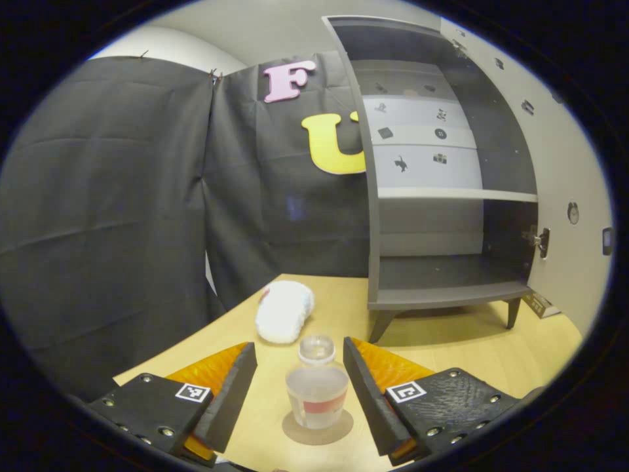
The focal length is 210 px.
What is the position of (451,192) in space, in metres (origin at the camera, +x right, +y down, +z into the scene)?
(0.257, -0.093, 0.324)

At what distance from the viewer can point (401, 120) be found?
1.791ft

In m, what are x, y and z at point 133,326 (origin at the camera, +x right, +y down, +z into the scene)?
(-0.696, 0.400, 0.512)

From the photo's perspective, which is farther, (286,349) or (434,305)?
(286,349)

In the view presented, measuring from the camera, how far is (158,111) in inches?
23.74

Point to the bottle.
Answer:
[317, 386]

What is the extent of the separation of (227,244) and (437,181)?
950mm

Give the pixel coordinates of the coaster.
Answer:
(318,435)

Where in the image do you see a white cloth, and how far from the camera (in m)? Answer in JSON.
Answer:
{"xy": [284, 311], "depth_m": 0.429}

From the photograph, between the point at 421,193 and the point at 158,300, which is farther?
the point at 158,300

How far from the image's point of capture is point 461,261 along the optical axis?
48.9cm

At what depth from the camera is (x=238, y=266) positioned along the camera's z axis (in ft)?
3.290

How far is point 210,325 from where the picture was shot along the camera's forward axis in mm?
490

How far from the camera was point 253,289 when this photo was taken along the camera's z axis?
1.029 meters

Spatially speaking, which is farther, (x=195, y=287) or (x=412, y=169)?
(x=195, y=287)

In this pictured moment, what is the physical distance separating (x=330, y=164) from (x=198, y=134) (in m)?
0.725

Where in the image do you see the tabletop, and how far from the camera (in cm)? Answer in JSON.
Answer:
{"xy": [458, 340], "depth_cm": 32.8}

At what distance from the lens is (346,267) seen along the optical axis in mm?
847

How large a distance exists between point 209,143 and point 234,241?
23.76 inches

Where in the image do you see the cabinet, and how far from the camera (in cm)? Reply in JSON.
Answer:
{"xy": [445, 196], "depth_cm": 32.0}

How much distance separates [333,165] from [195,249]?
0.745m

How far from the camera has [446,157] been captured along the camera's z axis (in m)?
0.524
